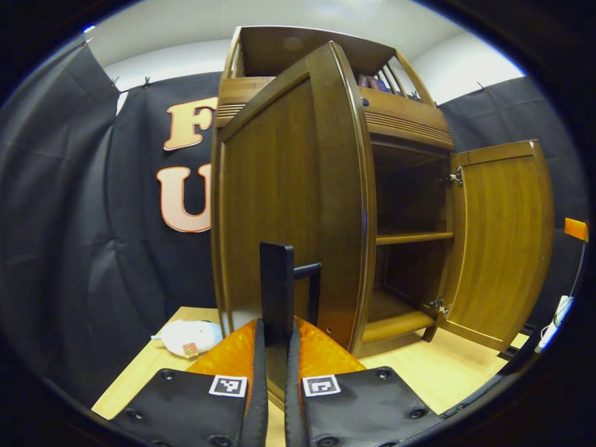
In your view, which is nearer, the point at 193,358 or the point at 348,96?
the point at 348,96

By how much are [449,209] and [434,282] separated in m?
0.236

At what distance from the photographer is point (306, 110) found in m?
0.167

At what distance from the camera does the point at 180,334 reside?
411 mm

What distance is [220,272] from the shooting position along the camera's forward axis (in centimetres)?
34.2

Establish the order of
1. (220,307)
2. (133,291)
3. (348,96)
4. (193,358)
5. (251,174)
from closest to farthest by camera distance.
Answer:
(348,96), (251,174), (220,307), (193,358), (133,291)

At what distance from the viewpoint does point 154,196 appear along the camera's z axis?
29.90 inches

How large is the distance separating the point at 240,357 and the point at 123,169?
3.511 ft

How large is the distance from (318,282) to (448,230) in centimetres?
49.2

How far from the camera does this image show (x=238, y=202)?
0.955ft

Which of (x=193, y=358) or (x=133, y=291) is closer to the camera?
(x=193, y=358)

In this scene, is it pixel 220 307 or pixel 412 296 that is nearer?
pixel 220 307

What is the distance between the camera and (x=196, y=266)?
2.675 feet

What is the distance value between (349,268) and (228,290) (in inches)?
10.95

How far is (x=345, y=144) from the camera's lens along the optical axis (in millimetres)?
130

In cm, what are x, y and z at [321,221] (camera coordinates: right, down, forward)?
(1.8, -0.1, 15.4)

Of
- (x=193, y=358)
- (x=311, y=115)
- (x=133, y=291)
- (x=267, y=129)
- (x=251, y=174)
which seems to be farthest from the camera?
(x=133, y=291)

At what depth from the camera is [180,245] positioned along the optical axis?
2.613 ft

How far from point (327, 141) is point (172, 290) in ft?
3.233

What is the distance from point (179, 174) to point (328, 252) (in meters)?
0.831

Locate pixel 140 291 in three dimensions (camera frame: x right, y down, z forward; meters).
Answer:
(-0.728, 0.368, 0.723)

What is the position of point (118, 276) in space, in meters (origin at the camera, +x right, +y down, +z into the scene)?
(-0.789, 0.273, 0.647)

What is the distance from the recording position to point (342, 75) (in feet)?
0.400
